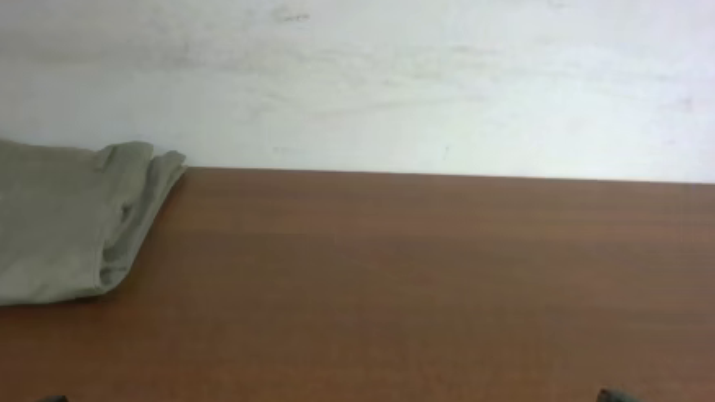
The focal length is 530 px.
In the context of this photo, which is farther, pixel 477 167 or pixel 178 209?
pixel 477 167

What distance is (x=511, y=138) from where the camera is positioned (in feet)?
2.06

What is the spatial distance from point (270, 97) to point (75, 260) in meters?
0.29

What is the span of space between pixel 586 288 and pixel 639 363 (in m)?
0.09

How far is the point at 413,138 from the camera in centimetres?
62.4

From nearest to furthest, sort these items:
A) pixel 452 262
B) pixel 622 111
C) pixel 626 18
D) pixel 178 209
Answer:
1. pixel 452 262
2. pixel 178 209
3. pixel 626 18
4. pixel 622 111

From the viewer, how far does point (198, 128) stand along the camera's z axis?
607 mm

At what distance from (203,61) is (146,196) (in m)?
0.16

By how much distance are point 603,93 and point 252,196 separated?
0.41 metres

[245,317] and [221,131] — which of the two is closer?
[245,317]

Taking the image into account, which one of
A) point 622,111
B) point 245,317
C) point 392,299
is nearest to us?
point 245,317

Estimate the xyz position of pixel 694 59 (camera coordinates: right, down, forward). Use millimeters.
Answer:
(367, -153, 597)

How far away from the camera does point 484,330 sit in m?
0.39

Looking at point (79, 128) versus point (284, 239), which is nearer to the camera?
point (284, 239)

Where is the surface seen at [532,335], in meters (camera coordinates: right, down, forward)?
(0.128, 0.099, 0.387)

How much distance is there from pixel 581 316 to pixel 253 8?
1.396ft

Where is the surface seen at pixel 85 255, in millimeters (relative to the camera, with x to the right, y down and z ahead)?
(-202, 41, 384)

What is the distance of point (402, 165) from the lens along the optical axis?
25.17 inches

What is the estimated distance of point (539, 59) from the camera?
0.59 meters

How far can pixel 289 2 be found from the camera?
1.810 feet

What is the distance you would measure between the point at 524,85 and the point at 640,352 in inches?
12.79

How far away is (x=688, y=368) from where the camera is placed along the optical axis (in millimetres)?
365

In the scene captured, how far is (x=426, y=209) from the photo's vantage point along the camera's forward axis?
0.56 meters
